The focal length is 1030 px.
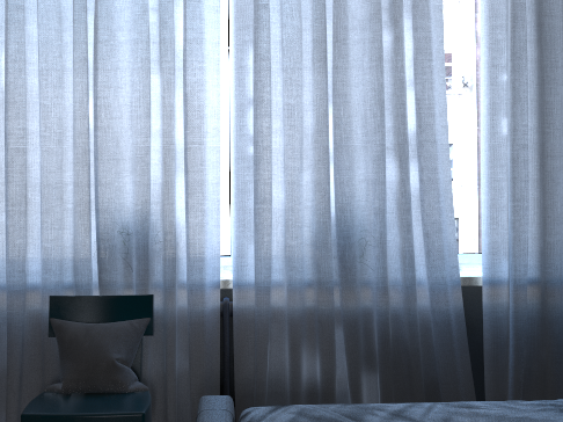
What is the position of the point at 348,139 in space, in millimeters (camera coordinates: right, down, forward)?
(265, -284, 4084)

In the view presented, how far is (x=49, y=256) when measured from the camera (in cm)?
406

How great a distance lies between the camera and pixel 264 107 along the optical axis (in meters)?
4.06

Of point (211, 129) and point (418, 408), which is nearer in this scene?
point (418, 408)

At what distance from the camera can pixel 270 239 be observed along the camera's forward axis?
409cm

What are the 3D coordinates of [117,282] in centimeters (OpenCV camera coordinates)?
(-65, 28, 409)

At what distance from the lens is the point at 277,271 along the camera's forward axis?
4145 mm

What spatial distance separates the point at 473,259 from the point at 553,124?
76 cm

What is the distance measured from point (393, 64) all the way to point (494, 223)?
758mm

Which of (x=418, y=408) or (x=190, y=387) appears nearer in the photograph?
(x=418, y=408)

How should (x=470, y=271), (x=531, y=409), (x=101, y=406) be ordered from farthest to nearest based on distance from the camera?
(x=470, y=271), (x=101, y=406), (x=531, y=409)

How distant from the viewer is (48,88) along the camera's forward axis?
4024mm

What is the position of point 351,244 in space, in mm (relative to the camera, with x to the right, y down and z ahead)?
(278, 130, 4098)

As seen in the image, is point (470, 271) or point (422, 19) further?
point (470, 271)

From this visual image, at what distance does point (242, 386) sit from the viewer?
13.7 feet

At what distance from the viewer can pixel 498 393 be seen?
13.8 ft

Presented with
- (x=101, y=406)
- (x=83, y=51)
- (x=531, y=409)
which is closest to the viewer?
(x=531, y=409)

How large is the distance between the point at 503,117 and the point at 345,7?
0.78 meters

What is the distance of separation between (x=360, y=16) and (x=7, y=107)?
1.45 m

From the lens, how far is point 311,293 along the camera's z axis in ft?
13.6

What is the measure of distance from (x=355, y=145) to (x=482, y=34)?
0.69m

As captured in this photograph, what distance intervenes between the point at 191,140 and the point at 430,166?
37.5 inches

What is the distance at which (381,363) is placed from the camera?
411 cm
